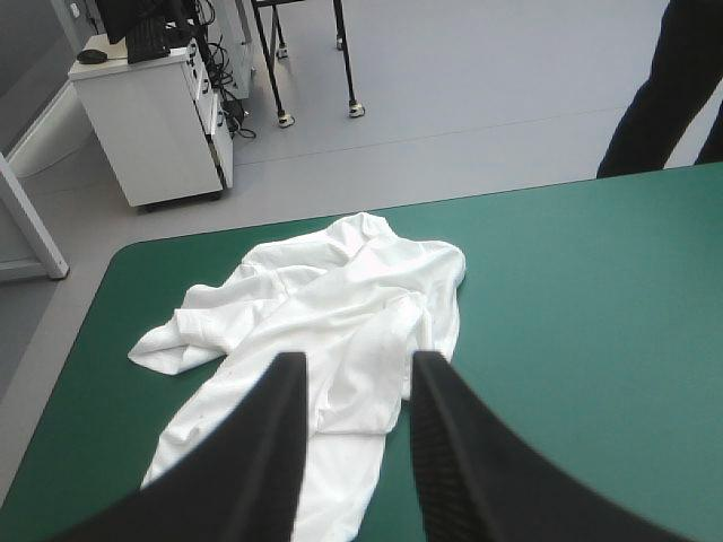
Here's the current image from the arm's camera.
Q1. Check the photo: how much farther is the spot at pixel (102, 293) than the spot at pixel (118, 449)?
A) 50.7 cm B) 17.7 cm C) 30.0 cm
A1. B

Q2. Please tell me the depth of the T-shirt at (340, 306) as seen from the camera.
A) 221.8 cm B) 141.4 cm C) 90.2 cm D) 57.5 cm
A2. D

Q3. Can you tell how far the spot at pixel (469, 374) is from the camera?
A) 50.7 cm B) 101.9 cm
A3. A

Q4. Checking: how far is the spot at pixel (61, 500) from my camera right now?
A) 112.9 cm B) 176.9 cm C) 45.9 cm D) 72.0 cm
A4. C

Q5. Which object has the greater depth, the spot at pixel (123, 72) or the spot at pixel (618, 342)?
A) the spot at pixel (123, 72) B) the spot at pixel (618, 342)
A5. A

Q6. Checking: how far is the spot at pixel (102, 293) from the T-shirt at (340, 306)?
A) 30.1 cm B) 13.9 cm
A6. A

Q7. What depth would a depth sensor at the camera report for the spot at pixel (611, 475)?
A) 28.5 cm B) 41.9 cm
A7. B

